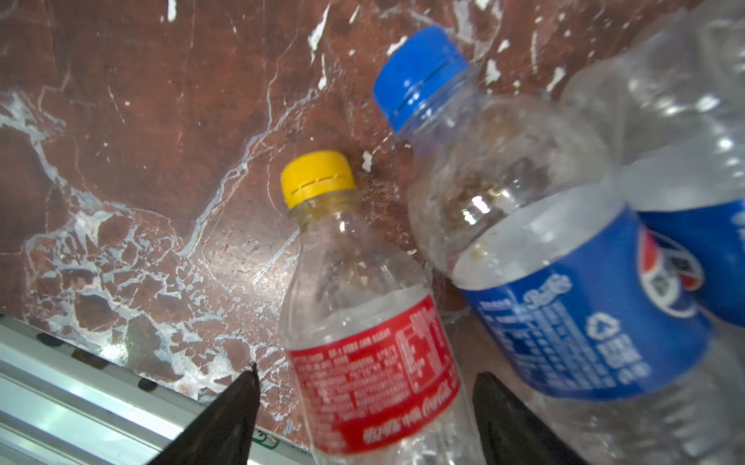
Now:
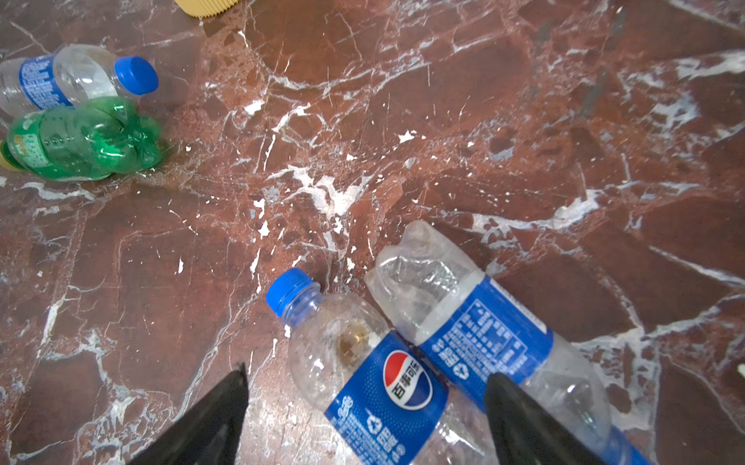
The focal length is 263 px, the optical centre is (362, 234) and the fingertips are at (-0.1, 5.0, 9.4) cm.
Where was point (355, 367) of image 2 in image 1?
[586, 229]
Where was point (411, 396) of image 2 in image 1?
[678, 296]
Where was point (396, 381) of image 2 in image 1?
[657, 266]
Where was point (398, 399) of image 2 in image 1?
[659, 296]
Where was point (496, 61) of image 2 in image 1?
out of view
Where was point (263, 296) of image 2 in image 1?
[331, 94]
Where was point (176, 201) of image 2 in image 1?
out of view
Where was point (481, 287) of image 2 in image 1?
out of view
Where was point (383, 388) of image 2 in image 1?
[635, 275]
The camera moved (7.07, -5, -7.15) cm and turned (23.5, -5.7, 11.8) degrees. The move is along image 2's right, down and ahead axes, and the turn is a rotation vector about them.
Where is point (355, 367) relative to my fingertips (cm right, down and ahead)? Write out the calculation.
Same point in image 1: (586, 229)
Lens distortion: small
Without the rotation = (586, 229) rotated by (-23.5, 5.7, -11.8) degrees = (652, 289)
Shift in x = 652 − 355 = 297 px
Pixels from centre = 652 − 362 = 290 px
Depth = (focal length × move right − pixels from centre × move ahead) / shift = (263 × 7.07 − 290 × (-7.15)) / 297 = (1859.41 − (-2073.5)) / 297 = 3932.91 / 297 = 13.2 cm
Right of the camera ≈ -0.4 cm
Down from the camera ≈ 6.3 cm
Offset = (right, down, depth) − fingertips = (-0.4, 6.3, 13.2) − (-0.1, 5.0, 9.4) = (-0.3, 1.3, 3.8) cm
Between the fingers? no
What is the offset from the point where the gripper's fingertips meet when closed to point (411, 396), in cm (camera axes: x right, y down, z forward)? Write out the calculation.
Same point in image 1: (678, 296)
Lens distortion: small
Without the rotation = (678, 296) rotated by (-23.5, 5.7, -11.8) degrees = (834, 351)
Shift in x = 834 − 411 = 423 px
Pixels from centre = 834 − 362 = 472 px
Depth = (focal length × move right − pixels from centre × move ahead) / shift = (263 × 7.07 − 472 × (-7.15)) / 423 = (1859.41 − (-3374.8)) / 423 = 5234.21 / 423 = 12.4 cm
Right of the camera ≈ 2.3 cm
Down from the camera ≈ 7.2 cm
Offset = (right, down, depth) − fingertips = (2.3, 7.2, 12.4) − (-0.1, 5.0, 9.4) = (2.4, 2.2, 3.0) cm
Between the fingers? no
